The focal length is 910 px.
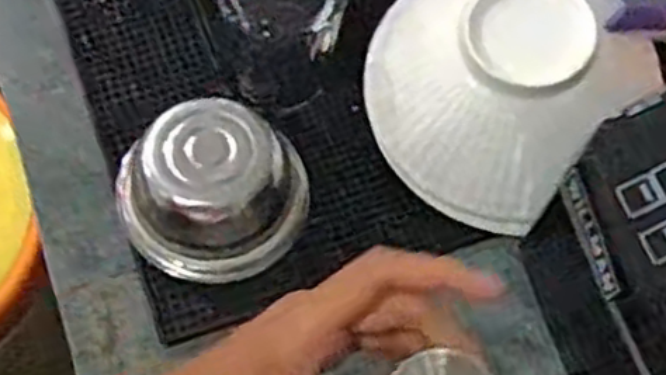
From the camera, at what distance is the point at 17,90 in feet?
2.12

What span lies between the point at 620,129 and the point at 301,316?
0.725 ft

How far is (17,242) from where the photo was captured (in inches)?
29.08

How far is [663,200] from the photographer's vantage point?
1.509 ft

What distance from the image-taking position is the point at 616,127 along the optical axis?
1.576 feet

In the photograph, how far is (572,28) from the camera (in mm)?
568

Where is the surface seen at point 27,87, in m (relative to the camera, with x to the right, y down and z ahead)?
(-0.224, -0.074, 0.648)

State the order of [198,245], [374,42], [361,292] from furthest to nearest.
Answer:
[374,42], [198,245], [361,292]

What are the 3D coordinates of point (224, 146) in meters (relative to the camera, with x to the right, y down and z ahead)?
(-0.068, -0.026, 0.569)

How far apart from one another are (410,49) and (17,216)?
0.36 meters

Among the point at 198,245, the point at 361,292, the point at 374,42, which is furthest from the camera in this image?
the point at 374,42

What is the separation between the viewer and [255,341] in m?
0.34

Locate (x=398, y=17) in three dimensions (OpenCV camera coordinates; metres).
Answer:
(0.044, -0.117, 0.640)

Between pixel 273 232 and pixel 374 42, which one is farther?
pixel 374 42

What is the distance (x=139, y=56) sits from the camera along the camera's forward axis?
0.65 m

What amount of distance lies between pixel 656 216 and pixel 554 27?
0.16 metres

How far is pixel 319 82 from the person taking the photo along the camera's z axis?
63.8 centimetres

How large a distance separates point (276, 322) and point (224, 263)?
245mm

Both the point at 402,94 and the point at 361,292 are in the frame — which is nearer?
the point at 361,292

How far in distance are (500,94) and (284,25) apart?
15.0 cm

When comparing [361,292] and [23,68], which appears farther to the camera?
[23,68]

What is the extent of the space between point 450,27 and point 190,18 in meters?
0.18

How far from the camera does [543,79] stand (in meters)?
0.57
